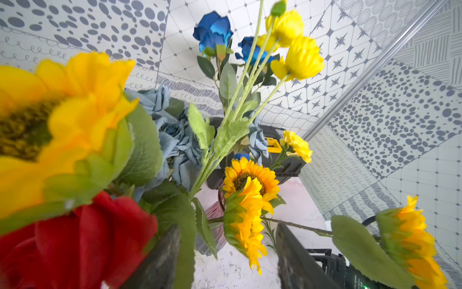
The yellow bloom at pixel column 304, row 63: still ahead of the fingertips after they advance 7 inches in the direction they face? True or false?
false
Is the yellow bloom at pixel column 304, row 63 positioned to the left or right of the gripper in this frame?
Looks like right.
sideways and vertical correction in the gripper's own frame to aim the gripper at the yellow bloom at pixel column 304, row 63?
The gripper should go 3.3 inches to the right and 3.1 inches up.
